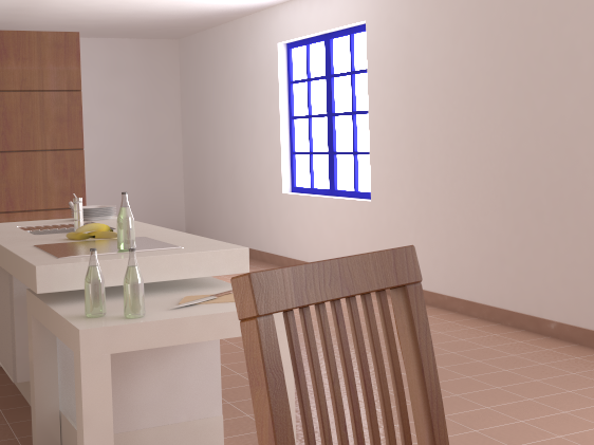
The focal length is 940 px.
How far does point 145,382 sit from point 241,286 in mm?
2530

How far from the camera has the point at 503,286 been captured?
19.6 feet

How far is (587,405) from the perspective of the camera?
13.7ft

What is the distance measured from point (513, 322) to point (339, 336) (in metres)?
4.81

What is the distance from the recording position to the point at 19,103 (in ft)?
20.5

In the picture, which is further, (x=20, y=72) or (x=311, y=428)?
(x=20, y=72)

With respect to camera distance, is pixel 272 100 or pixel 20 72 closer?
pixel 20 72

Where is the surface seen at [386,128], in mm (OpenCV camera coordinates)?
(686, -722, 7146)

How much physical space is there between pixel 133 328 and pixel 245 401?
151cm

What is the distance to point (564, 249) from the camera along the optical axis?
5.41 metres

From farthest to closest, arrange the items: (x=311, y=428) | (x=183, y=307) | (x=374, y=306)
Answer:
(x=374, y=306) > (x=183, y=307) > (x=311, y=428)

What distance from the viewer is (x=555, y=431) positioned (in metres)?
3.83

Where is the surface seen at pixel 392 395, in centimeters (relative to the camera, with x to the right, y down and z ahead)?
(45, 81, 446)

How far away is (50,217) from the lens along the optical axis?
21.0ft

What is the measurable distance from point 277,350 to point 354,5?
658 cm

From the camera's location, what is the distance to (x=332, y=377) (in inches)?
49.7

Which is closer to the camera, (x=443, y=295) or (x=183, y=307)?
(x=183, y=307)

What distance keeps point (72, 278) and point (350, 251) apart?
4.54m

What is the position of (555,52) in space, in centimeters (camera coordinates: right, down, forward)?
(150, -99, 535)

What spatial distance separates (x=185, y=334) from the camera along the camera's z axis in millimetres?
3156

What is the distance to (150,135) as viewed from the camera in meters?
11.5

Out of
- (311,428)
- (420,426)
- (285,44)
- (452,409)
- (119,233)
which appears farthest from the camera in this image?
(285,44)

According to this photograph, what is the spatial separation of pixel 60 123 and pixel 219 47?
164 inches
